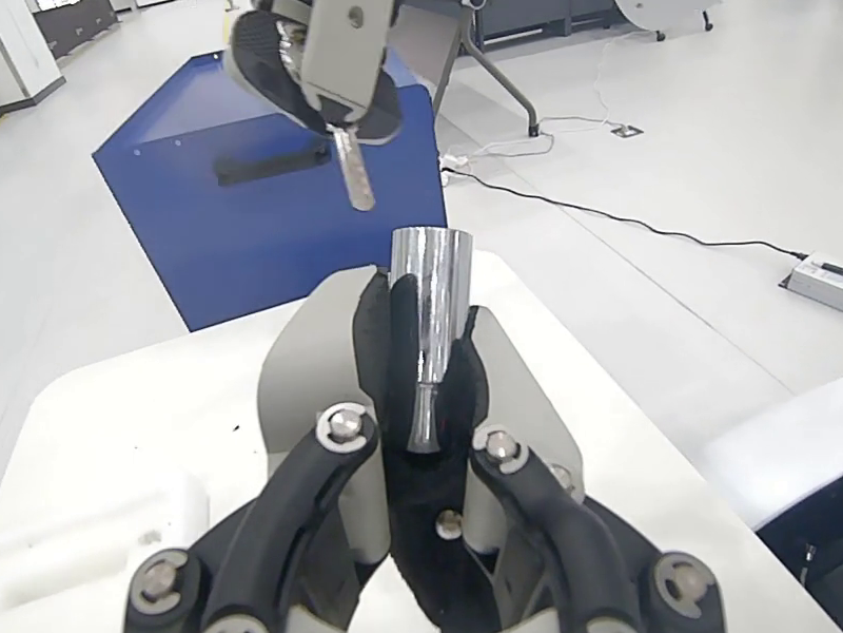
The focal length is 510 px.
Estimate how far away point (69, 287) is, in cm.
203.6
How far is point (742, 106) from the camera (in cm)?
256.9
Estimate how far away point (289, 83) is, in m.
0.155
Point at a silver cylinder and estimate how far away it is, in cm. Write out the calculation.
Pixel: (432, 260)
Edge pixels: (421, 452), (432, 226)
Apparent span = sqrt((432 - 421)^2 + (452 - 226)^2) = 226 px
Physical span ≈ 5.1 cm
Depth = focal length * physical span / apparent span = 510 * 5.1 / 226 = 11.5 cm
